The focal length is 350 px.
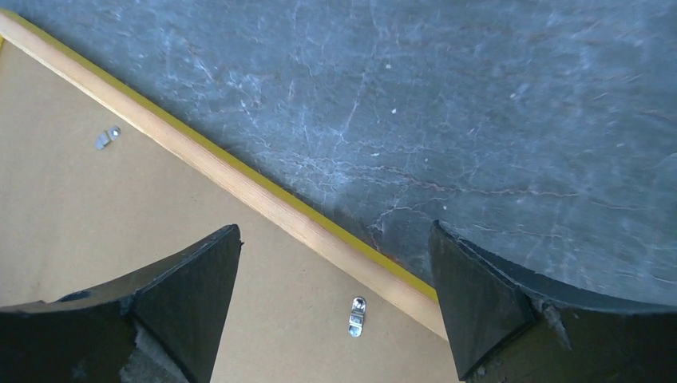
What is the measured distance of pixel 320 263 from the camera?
0.699 feet

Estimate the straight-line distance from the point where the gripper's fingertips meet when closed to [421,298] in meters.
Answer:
0.079

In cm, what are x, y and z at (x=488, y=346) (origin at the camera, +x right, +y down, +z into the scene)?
(4.0, 4.0, 9.0)

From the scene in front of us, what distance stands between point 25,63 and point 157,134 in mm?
141

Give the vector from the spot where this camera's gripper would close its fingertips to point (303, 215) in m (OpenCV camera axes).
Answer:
(-0.018, -0.003, 0.058)

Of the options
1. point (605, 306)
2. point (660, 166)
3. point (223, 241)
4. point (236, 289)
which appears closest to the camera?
point (605, 306)

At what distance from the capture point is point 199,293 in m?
0.104

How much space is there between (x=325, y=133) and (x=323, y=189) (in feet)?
0.113

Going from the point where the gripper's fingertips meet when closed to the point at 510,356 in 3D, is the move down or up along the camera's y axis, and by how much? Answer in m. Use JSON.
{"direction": "down", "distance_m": 0.021}

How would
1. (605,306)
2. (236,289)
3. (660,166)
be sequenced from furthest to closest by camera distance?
(236,289) > (660,166) > (605,306)

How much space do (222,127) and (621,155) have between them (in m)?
0.229

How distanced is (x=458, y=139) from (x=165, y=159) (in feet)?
0.626

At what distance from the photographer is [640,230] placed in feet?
0.578

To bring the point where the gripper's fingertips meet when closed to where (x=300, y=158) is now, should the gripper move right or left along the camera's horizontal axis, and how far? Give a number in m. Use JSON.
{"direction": "left", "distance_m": 0.021}

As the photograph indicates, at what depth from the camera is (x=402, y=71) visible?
19.9cm

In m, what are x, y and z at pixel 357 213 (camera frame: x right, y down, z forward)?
(0.012, 0.013, 0.211)

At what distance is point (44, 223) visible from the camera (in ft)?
0.881

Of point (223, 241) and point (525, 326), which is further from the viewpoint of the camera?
point (223, 241)

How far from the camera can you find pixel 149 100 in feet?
0.771

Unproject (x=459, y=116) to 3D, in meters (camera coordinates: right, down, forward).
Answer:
(0.069, -0.043, 0.193)

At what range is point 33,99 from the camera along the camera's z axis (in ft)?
0.860

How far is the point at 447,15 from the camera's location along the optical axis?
0.626 ft

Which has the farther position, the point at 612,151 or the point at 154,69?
the point at 154,69

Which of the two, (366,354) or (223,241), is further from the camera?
(366,354)

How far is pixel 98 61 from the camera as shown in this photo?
9.66 inches

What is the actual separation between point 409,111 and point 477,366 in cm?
14.0
